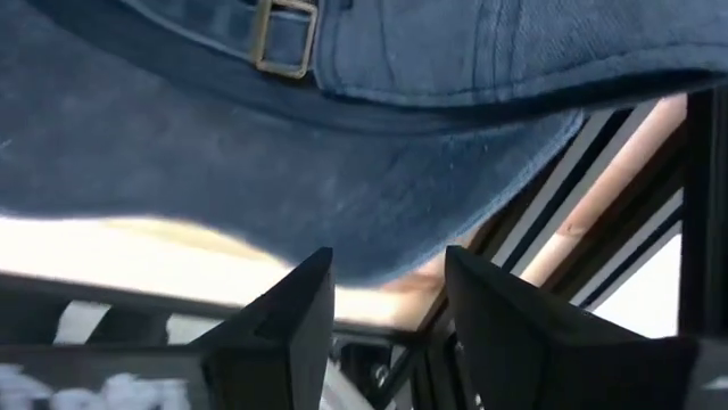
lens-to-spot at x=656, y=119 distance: 5.5 inches.
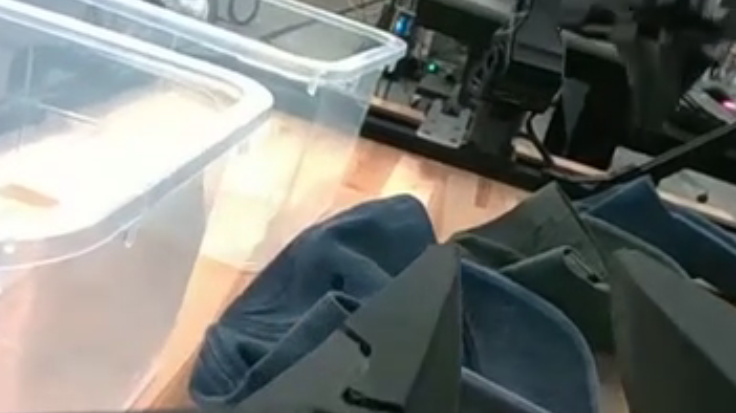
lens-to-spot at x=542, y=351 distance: 14.3 inches.
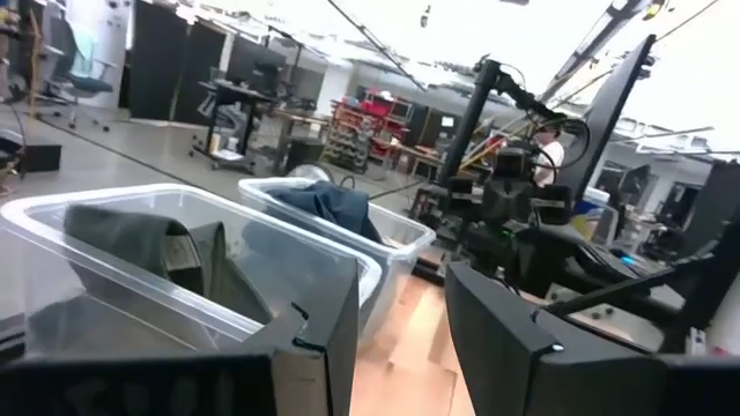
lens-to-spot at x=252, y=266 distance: 16.1 inches.
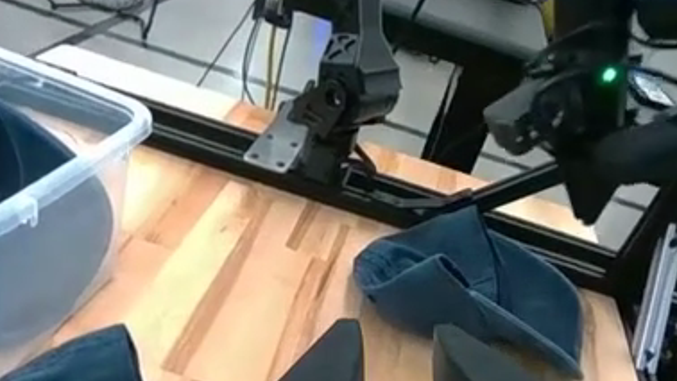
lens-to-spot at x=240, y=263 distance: 21.1 inches.
